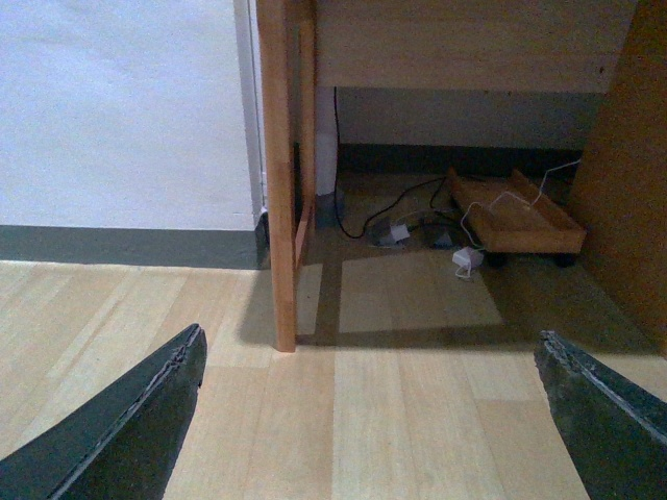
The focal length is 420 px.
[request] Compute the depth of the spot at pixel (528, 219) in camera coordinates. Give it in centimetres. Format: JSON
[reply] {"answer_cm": 121.4}
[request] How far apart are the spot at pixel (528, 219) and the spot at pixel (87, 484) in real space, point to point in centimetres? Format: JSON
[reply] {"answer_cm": 131.2}
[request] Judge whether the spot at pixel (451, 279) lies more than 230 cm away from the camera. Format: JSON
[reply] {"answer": false}
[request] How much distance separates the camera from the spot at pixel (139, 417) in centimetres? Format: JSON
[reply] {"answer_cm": 7.2}
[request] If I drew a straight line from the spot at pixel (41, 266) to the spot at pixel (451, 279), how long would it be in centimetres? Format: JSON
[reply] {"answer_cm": 104.9}
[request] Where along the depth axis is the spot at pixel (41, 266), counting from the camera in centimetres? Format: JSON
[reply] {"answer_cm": 106.8}
